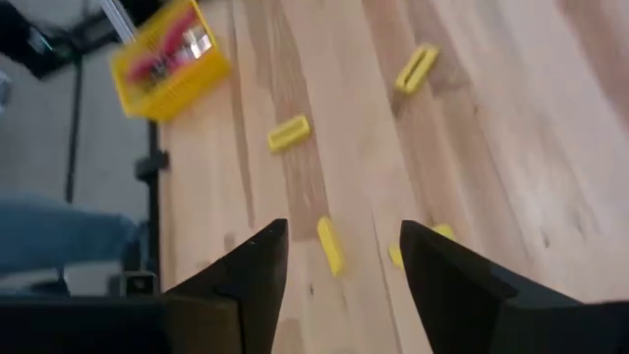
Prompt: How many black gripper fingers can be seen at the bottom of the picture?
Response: There are two black gripper fingers.

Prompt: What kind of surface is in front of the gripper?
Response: It is a light wooden tabletop with visible grain.

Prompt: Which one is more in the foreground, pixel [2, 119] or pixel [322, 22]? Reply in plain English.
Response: Pixel [322, 22] is the nearer one.

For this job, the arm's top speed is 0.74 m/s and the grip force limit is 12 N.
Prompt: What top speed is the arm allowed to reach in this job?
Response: The arm's top speed is 0.74 m/s.

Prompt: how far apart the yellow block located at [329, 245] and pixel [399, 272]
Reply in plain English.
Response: About 71 millimeters, straight-line.

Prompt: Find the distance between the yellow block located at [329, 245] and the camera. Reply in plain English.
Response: Close to 310 millimeters.

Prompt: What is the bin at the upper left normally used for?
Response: Holding and storing small items

